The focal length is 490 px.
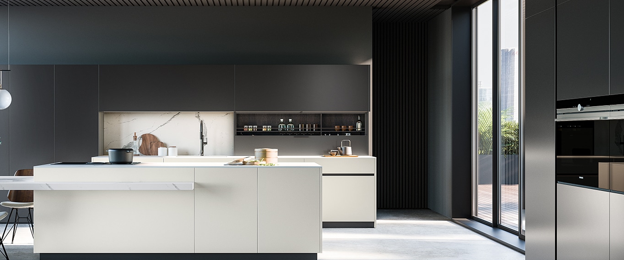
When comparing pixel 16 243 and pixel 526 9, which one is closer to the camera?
pixel 526 9

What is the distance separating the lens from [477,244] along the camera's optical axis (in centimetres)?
556

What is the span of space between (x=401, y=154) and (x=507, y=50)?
9.10ft

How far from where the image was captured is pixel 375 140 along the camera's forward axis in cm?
806

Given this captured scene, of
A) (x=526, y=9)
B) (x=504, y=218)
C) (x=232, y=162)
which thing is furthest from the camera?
(x=504, y=218)

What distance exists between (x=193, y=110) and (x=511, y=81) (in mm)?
4076

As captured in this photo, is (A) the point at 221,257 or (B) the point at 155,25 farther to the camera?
(B) the point at 155,25

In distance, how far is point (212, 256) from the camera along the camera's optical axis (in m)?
4.68

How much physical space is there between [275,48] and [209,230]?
330 centimetres

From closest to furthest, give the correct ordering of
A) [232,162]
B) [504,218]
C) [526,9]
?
1. [526,9]
2. [232,162]
3. [504,218]

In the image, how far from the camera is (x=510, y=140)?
19.3 feet

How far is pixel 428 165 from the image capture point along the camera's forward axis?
814 centimetres

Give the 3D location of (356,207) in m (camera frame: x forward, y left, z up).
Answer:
(6.58, -0.58, -1.03)

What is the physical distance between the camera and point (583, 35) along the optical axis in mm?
3383

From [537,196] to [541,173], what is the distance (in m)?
0.20

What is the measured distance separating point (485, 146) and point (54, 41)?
612cm

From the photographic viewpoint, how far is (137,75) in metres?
6.72

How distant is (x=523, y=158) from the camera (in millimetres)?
5469

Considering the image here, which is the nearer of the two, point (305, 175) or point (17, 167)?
point (305, 175)

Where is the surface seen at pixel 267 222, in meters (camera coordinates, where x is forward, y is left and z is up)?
(4.66, 0.43, -0.87)

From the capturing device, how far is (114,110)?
22.1 feet

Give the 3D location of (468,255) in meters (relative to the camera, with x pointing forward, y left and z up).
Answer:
(5.06, -1.58, -1.27)

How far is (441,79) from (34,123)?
5847 millimetres
